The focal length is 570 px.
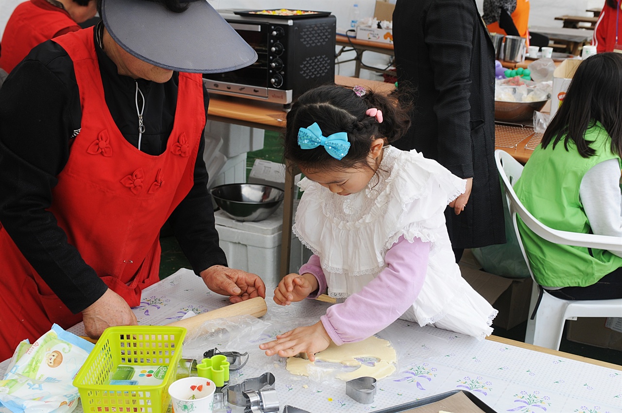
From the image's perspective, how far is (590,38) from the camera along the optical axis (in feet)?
22.0

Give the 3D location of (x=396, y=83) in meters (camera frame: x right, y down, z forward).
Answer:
(0.35, -0.49, 2.28)

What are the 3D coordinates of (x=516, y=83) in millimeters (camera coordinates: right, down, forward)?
(1165, -697, 3199)

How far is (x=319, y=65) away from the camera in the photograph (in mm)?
2752

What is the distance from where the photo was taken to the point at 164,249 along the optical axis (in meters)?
3.62

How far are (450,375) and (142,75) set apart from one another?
2.90ft

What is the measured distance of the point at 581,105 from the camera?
2053 millimetres

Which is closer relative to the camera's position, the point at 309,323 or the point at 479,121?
the point at 309,323

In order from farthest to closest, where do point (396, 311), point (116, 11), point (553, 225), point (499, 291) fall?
point (499, 291) → point (553, 225) → point (396, 311) → point (116, 11)

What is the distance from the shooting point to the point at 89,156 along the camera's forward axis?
117 centimetres

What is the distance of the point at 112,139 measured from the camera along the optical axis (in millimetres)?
1188

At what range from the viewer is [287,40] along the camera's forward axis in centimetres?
255

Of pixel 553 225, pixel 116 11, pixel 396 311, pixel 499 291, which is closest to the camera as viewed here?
pixel 116 11

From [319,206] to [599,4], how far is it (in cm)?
1131

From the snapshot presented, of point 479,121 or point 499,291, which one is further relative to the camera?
point 499,291

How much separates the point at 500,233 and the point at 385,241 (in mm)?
1136

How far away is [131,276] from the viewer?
4.70 feet

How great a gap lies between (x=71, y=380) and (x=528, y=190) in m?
1.69

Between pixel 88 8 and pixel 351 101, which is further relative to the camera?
pixel 88 8

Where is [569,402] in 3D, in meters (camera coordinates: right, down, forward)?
(0.48, 0.37, 1.06)

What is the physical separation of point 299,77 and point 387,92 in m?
1.16

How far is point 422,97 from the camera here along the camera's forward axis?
2115 mm

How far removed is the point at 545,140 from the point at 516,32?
3344 mm
